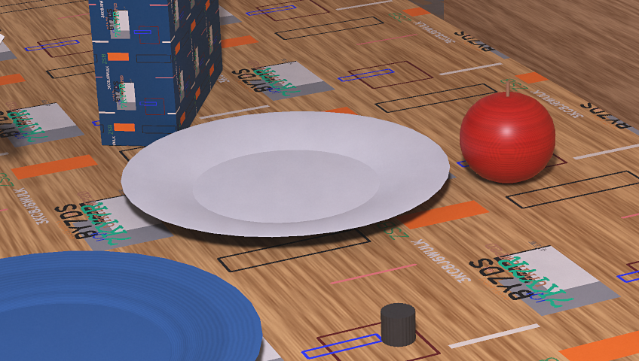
farther one between the plate at <285, 174> and the cap at <398, 324>: the plate
nearest to cam (the spot at pixel <331, 149>|the spot at pixel <38, 289>): the spot at pixel <38, 289>
the spot at pixel <163, 95> depth from viewpoint: 121.9 centimetres
